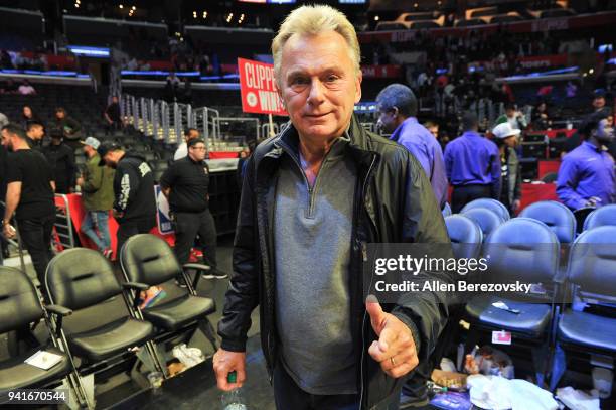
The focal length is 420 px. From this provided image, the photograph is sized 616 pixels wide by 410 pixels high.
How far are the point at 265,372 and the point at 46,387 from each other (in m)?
1.22

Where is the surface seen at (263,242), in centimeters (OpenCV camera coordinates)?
(-12, 10, 110)

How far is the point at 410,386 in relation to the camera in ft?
7.52

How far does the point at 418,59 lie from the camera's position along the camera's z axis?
23812 millimetres

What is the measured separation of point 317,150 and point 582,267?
211 centimetres

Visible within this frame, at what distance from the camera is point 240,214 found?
49.2 inches

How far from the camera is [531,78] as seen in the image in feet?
64.2

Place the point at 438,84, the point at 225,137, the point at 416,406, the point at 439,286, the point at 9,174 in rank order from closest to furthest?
the point at 439,286 → the point at 416,406 → the point at 9,174 → the point at 225,137 → the point at 438,84

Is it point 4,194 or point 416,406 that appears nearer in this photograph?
point 416,406

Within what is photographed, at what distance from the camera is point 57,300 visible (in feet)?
9.10

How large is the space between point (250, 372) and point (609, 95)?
11.7 metres

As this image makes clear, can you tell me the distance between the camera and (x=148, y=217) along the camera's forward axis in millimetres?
4746

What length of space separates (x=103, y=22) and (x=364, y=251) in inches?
1130

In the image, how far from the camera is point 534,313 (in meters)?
2.52

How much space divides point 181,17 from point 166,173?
27.1 m

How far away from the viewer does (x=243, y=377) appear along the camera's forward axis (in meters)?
1.23

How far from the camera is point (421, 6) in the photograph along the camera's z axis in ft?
101

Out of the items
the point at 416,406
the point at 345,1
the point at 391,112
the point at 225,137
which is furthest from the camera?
the point at 345,1

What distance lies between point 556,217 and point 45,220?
4.93m

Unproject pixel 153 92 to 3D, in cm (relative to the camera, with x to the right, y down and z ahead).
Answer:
(-843, -615, 2283)

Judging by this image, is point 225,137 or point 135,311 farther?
point 225,137

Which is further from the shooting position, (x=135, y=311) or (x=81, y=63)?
(x=81, y=63)

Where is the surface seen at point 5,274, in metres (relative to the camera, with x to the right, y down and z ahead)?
(-1.89, 0.43, 2.61)
